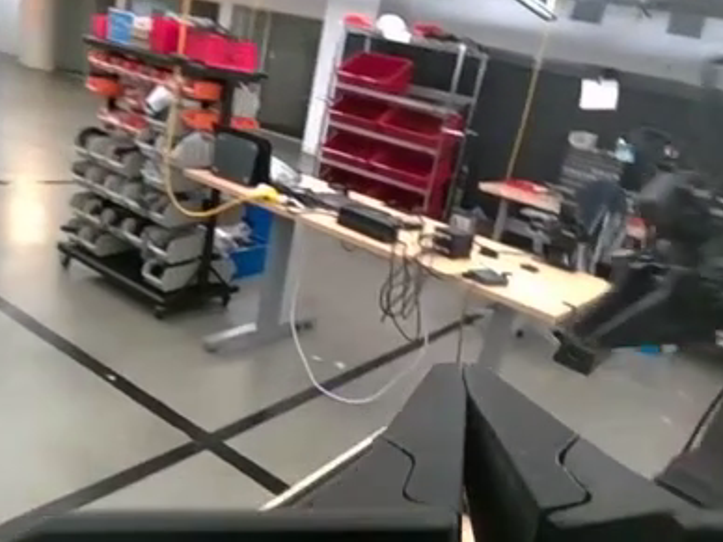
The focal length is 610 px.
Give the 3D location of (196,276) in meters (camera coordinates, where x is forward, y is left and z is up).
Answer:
(3.287, 0.870, -0.033)

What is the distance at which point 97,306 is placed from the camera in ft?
10.336

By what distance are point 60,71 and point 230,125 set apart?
371.6 cm

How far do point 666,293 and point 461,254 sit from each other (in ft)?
6.254

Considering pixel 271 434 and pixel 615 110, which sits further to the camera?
pixel 615 110

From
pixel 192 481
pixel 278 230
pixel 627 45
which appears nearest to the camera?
pixel 192 481

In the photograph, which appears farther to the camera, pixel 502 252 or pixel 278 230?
pixel 278 230

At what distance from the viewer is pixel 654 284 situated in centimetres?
47.7

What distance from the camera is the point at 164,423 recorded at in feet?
7.561

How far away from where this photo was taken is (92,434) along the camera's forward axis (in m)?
2.152

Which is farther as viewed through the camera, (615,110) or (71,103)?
(71,103)

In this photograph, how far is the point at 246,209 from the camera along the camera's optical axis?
3511 mm

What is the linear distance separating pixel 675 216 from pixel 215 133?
271.7 centimetres

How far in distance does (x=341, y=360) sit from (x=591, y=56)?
346.1 cm

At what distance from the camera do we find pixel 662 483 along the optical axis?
0.596m

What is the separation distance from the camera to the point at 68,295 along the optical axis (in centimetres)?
319.9

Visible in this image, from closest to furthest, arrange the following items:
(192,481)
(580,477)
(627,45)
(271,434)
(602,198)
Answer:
1. (580,477)
2. (192,481)
3. (271,434)
4. (602,198)
5. (627,45)

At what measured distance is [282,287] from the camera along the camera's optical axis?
315.5 cm

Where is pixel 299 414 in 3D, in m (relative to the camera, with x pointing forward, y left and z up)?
(2.545, 0.257, -0.605)

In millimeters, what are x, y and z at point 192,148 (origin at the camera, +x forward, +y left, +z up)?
(2913, 783, 574)

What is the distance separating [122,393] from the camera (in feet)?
8.026

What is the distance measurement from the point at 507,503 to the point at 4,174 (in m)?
5.593

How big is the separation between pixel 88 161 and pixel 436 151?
289.8 centimetres
